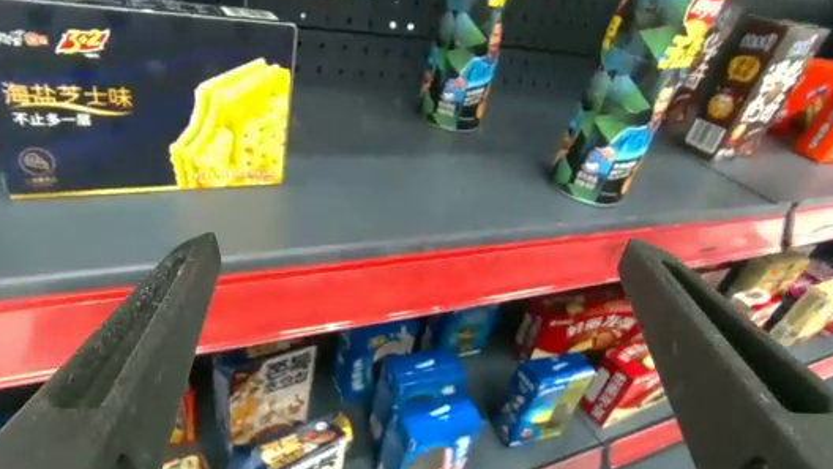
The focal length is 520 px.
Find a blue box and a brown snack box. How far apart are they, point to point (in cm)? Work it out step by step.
Blue box: at (552, 379), depth ≈ 66.6 cm
Brown snack box: at (773, 52), depth ≈ 53.0 cm
Gap in the image plane ≈ 41.3 cm
Depth gap = 66.6 − 53.0 = 13.6 cm
Straight-line distance = √(gap in the image plane² + depth gap²) = √(41.3² + 13.6²) = 43.5 cm
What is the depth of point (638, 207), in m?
0.415
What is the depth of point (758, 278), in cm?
100.3
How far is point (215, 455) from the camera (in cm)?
61.0
